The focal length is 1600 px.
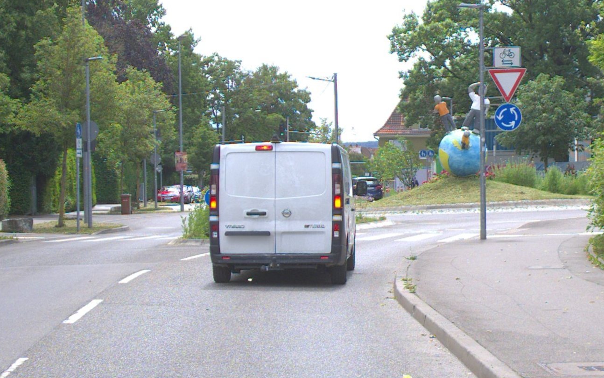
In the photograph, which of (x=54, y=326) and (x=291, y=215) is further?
(x=291, y=215)

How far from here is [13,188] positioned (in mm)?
59177

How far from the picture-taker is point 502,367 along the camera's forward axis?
1167cm

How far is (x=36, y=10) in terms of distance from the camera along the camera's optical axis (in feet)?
231

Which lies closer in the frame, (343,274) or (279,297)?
(279,297)

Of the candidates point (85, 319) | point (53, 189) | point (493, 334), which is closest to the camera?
point (493, 334)

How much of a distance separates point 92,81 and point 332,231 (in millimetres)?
29943

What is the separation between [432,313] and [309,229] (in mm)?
4588

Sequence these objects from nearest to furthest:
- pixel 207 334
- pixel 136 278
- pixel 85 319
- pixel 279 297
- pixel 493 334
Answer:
pixel 493 334 < pixel 207 334 < pixel 85 319 < pixel 279 297 < pixel 136 278

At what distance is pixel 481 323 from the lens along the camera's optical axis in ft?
49.7

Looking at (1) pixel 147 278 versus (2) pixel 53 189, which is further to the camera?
(2) pixel 53 189

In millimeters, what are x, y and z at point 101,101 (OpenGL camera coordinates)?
(-6183, 2677, -49465)

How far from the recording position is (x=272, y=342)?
14.6m

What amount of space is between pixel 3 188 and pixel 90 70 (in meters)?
10.0

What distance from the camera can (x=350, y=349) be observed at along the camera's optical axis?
13.9 meters

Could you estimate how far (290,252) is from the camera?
823 inches

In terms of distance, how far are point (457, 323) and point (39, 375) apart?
4602mm

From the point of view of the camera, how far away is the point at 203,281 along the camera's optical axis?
885 inches

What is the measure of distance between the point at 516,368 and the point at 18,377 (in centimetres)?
367

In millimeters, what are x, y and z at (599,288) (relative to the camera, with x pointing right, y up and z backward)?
(3658, -1208, -19645)

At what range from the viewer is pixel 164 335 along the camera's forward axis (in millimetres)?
14999

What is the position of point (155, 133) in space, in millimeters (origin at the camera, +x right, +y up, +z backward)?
(-6907, 2571, -75352)

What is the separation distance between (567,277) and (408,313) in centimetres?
466
